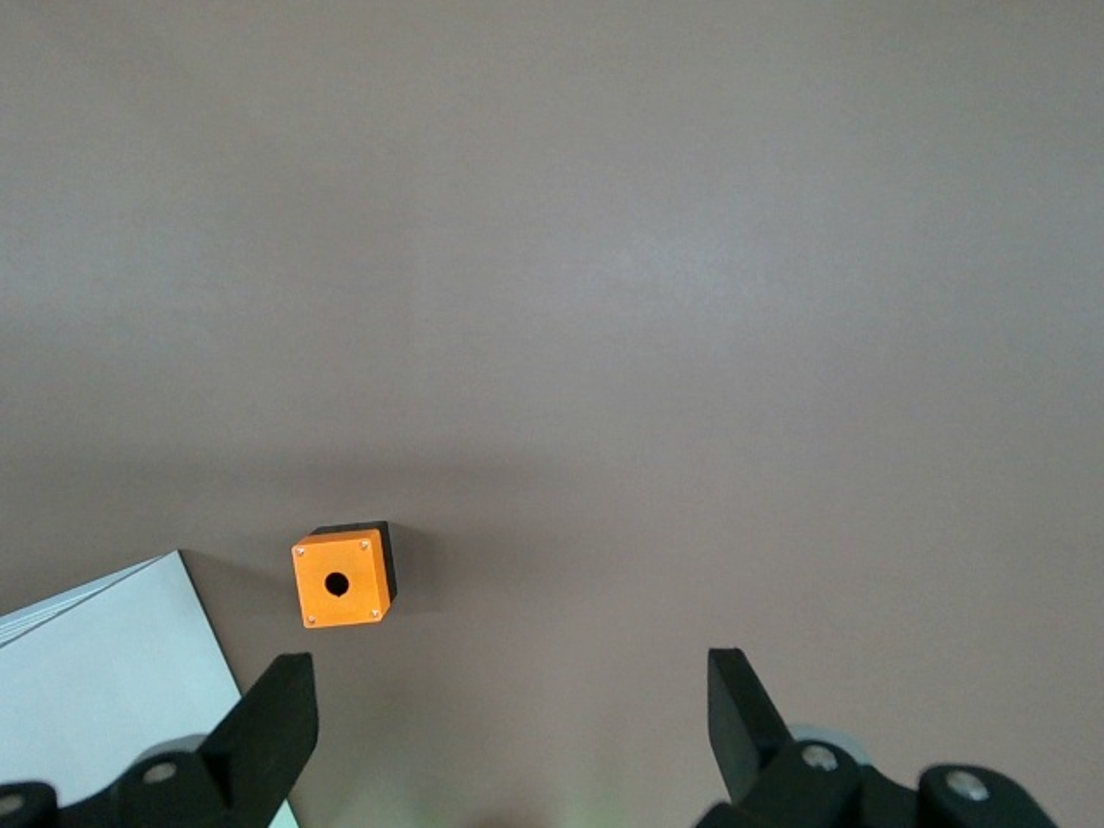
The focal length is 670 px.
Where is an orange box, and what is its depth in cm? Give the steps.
Pixel: (342, 561)
Edges: (298, 579), (392, 570)
Size in the image = sqrt((392 - 298)^2 + (579 - 570)^2) = 94 px
Real size ≈ 8.3 cm
Distance from the camera = focal length * real size / size in the image = 670 * 8.3 / 94 = 59.2 cm
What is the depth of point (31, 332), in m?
0.633
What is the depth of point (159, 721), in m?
0.539
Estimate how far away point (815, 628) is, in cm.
66.0
